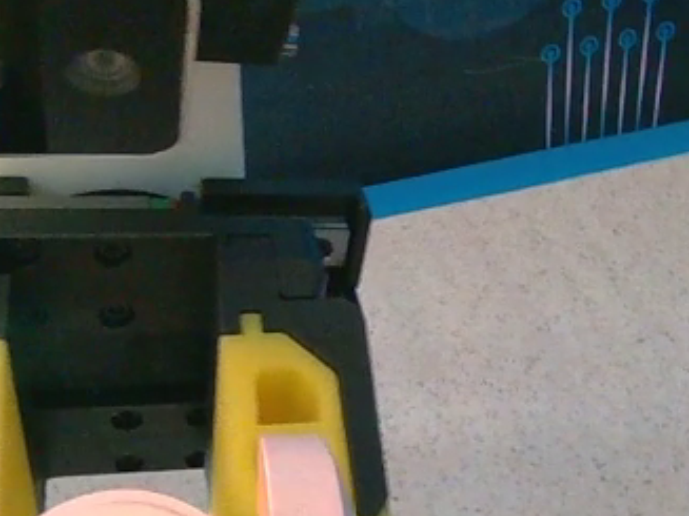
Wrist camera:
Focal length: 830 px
### Find the depth of the spot at pixel (557, 173). Use cm.
80.1

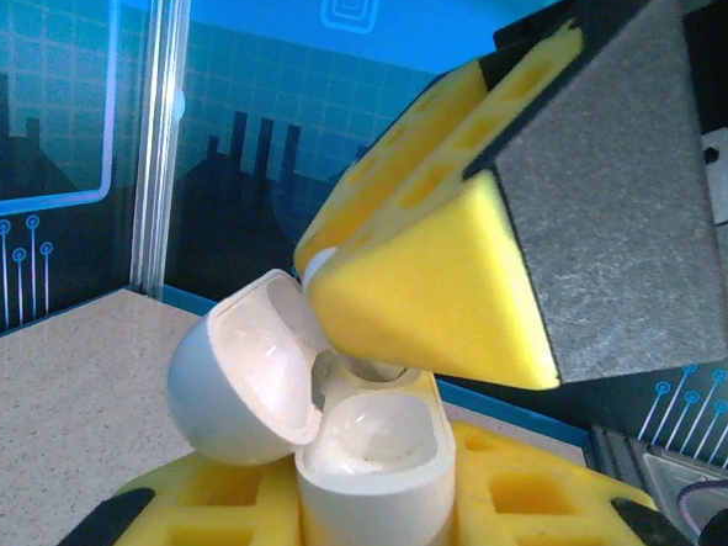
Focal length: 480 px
### Find the depth of the spot at pixel (266, 194). Use cm.
71.9

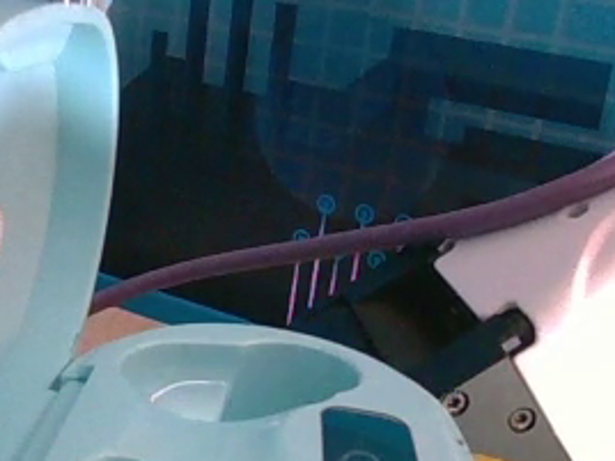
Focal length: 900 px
### Find the depth of the spot at pixel (437, 17). Use cm.
72.4

